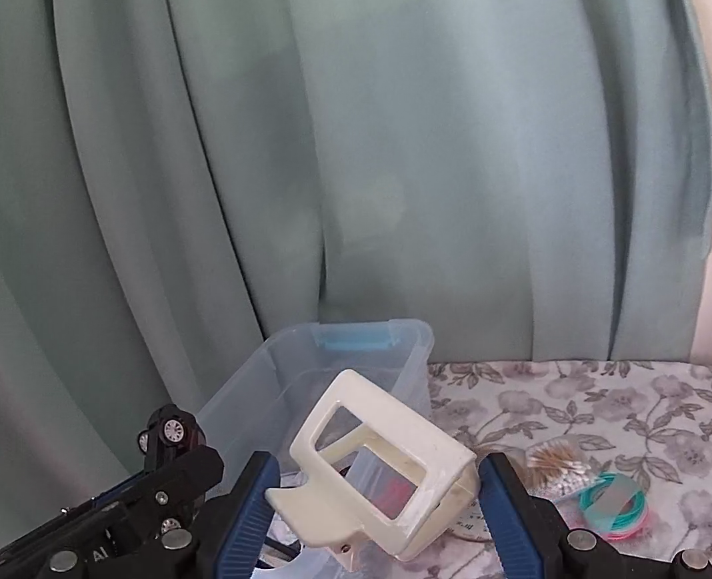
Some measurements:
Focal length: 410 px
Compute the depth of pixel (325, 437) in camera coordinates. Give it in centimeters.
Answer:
11.4
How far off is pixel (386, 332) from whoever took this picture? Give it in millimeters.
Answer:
437
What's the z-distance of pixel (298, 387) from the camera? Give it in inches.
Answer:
20.0
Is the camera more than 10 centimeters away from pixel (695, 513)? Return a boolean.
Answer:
True
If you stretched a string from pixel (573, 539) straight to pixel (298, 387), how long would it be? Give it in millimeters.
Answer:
464
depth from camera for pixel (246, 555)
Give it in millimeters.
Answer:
78
